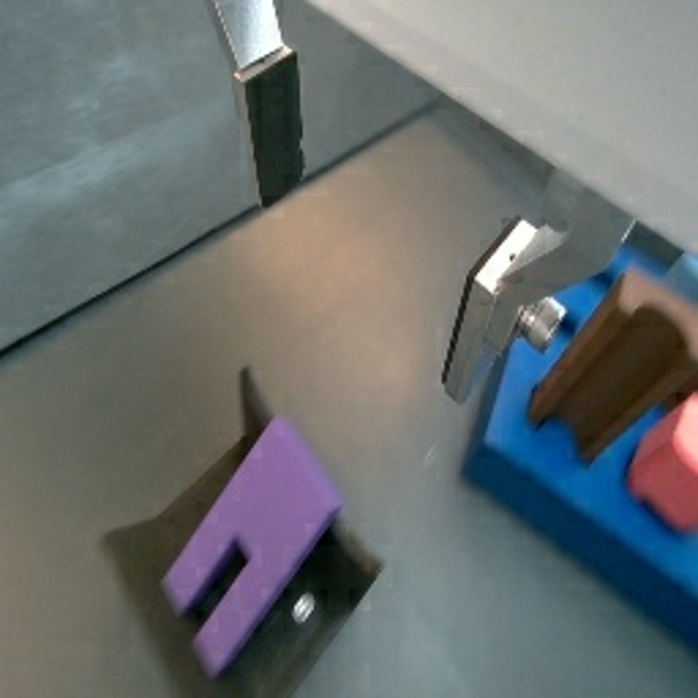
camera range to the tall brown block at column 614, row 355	258 millimetres.
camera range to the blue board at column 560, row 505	292 millimetres.
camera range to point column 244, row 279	386 millimetres.
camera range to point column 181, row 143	377 millimetres.
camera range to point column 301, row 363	358 millimetres.
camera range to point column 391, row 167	491 millimetres.
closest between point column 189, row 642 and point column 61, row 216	Point column 189, row 642.
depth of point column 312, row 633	264 millimetres.
